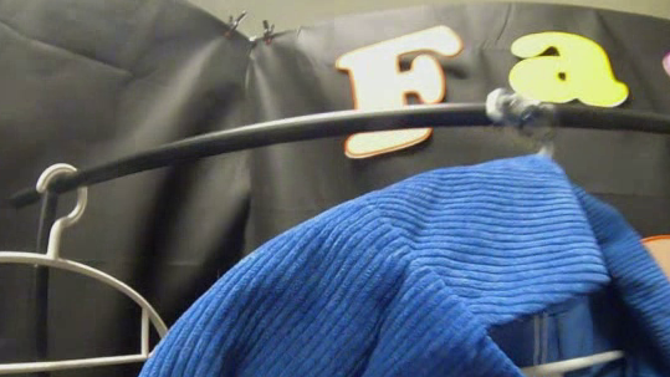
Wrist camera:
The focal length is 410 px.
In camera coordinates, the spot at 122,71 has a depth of fifty-nine centimetres.
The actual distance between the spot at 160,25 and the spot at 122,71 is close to seventeen centimetres.
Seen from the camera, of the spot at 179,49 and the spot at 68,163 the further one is the spot at 179,49.
